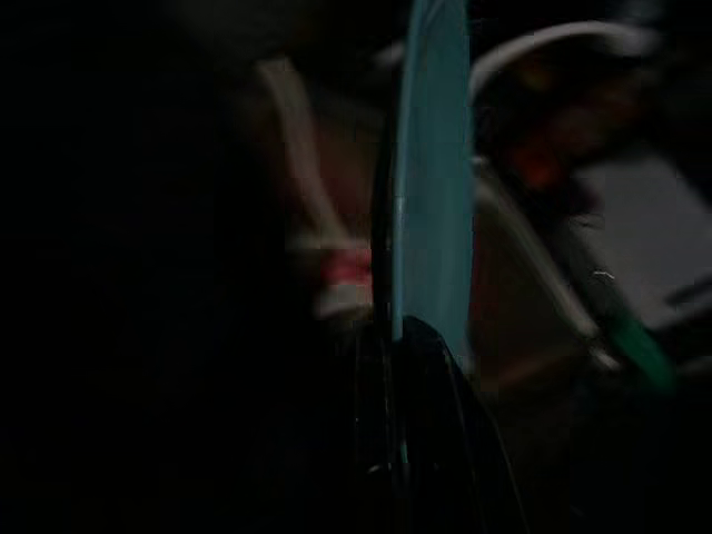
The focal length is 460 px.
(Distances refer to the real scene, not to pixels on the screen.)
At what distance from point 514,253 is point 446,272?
49.7cm

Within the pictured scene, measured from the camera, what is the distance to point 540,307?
0.652m

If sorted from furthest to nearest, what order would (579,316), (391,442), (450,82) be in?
(579,316)
(450,82)
(391,442)

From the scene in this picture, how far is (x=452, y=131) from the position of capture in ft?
0.690

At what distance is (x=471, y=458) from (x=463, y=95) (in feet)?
0.609

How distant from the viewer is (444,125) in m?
0.202

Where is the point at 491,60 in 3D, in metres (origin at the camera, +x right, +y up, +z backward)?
(0.120, 0.189, -0.421)

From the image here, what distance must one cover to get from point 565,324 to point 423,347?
620mm

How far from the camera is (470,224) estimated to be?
244mm

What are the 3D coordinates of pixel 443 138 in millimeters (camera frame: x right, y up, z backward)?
(37, 56, -203)

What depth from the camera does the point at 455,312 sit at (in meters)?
0.223

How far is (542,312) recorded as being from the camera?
65.1cm

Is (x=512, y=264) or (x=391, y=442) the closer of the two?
(x=391, y=442)

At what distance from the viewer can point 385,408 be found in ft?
0.252

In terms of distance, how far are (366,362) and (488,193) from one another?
639mm

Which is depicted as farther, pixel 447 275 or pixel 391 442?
pixel 447 275

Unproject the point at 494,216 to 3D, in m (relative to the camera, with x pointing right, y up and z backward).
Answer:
(0.201, 0.072, -0.687)

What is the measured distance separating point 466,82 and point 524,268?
0.494m

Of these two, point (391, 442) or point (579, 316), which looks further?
point (579, 316)

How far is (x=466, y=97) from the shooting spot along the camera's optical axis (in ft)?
0.724

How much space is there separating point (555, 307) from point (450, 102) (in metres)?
0.518

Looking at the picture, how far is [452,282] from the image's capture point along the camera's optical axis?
0.220 metres

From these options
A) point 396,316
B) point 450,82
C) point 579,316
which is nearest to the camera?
point 396,316
